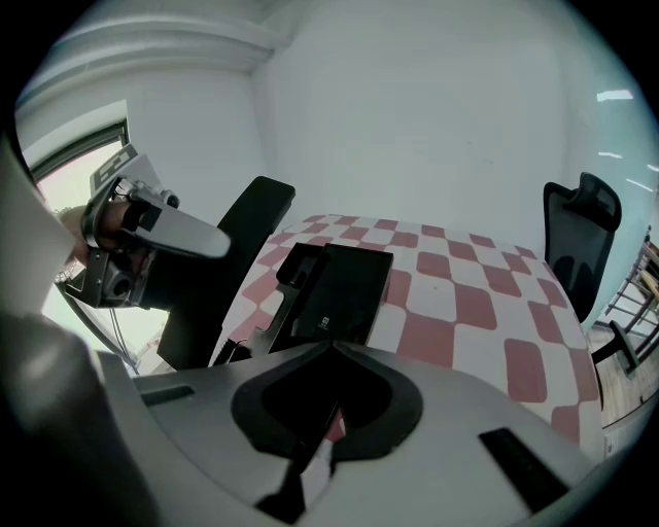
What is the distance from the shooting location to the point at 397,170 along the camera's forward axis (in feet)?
2.648

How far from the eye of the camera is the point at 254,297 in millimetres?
255

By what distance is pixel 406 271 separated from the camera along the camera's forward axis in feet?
0.873

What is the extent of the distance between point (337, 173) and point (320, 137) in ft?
0.928

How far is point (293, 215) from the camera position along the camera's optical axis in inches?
56.59

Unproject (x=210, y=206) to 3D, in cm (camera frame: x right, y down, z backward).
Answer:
(-90.2, -42.3, -95.3)

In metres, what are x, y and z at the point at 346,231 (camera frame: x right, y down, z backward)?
(0.044, -0.094, -0.449)

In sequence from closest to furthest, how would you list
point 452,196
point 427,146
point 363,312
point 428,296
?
point 363,312 → point 428,296 → point 427,146 → point 452,196

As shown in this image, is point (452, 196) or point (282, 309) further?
point (452, 196)

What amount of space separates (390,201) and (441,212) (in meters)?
0.321

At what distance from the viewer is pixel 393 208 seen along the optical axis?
3.105 ft

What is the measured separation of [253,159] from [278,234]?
1156 millimetres

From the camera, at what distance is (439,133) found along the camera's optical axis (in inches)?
22.86

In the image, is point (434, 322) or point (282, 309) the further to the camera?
point (434, 322)

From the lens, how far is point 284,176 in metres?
1.236

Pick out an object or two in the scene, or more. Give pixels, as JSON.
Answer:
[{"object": "black office chair", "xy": [582, 232]}]

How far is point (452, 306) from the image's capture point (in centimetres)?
18.9

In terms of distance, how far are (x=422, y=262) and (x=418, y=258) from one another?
0.014 metres
